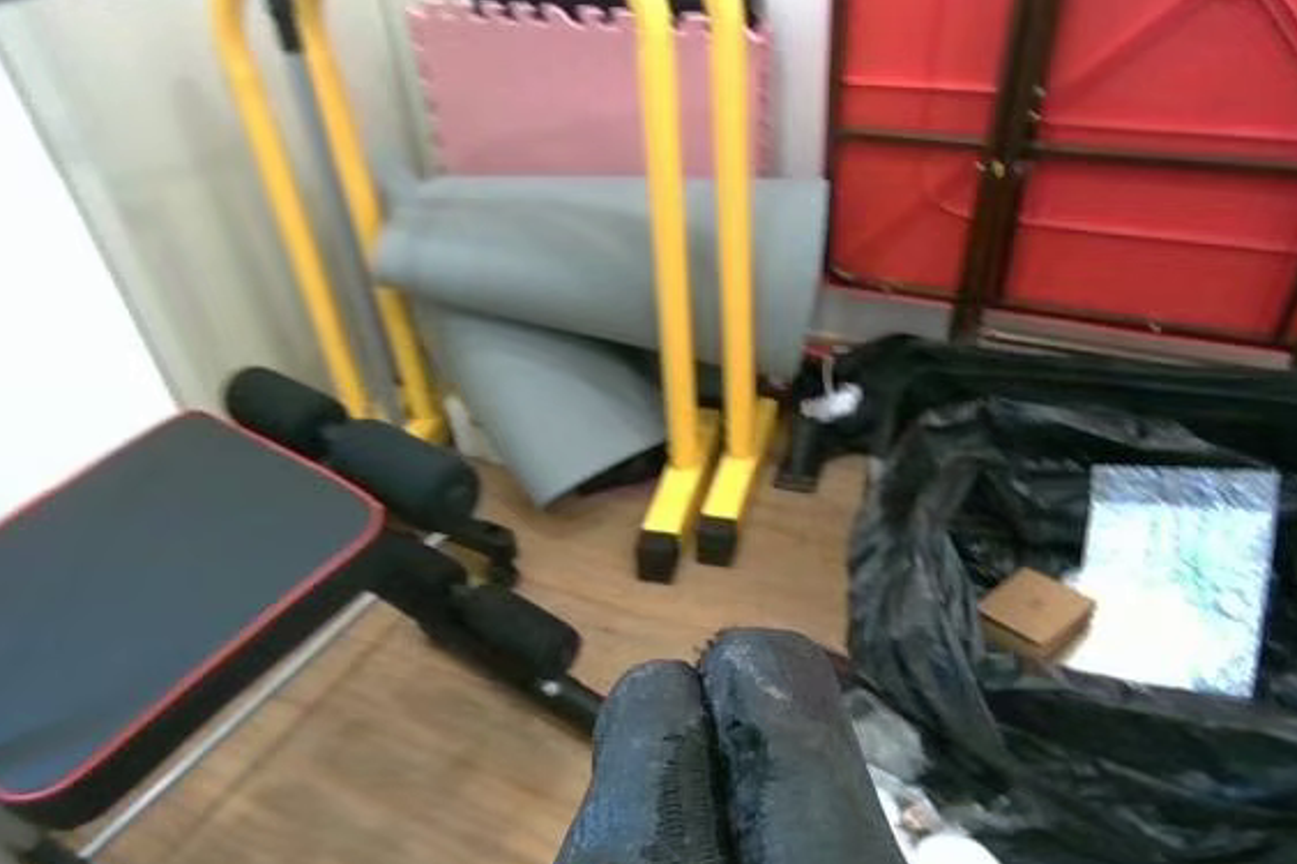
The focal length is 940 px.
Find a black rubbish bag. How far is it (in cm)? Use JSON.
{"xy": [1143, 772], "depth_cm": 79.5}
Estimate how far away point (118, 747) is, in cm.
52.4
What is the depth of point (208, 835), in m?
0.980
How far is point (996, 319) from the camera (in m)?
1.223
